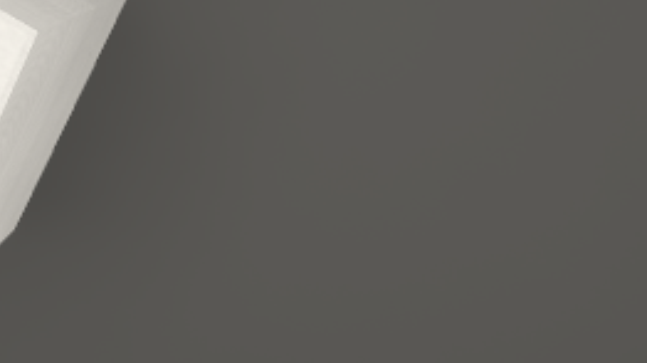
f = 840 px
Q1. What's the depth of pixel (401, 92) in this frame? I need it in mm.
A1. 149 millimetres.

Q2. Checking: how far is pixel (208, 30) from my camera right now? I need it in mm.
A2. 146 millimetres.

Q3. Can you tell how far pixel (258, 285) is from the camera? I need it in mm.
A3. 160 millimetres.

